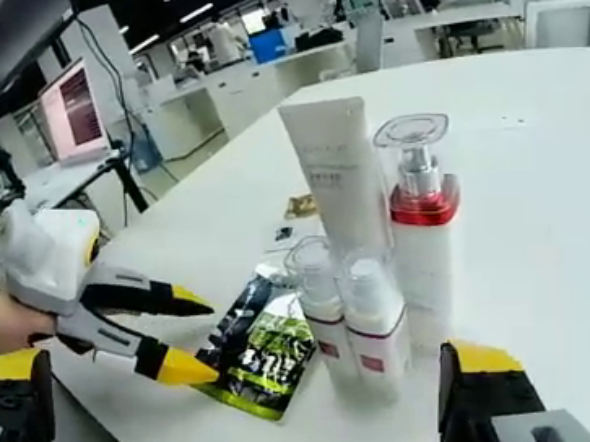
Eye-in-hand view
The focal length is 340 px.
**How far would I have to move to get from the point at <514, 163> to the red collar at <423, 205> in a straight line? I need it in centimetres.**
31.6 centimeters

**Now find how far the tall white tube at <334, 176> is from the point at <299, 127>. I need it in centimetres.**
3.6 centimeters

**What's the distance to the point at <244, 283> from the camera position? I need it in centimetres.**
38.5 centimeters

